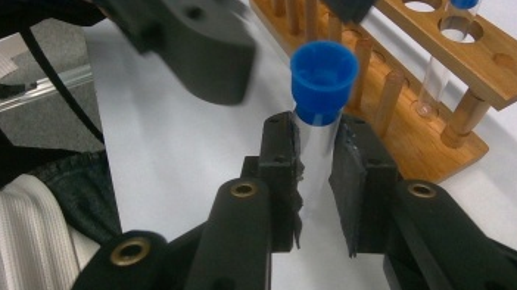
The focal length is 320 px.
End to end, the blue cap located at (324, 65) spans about 18 mm.
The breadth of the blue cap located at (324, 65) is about 12 mm.
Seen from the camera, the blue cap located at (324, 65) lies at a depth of 69 mm.
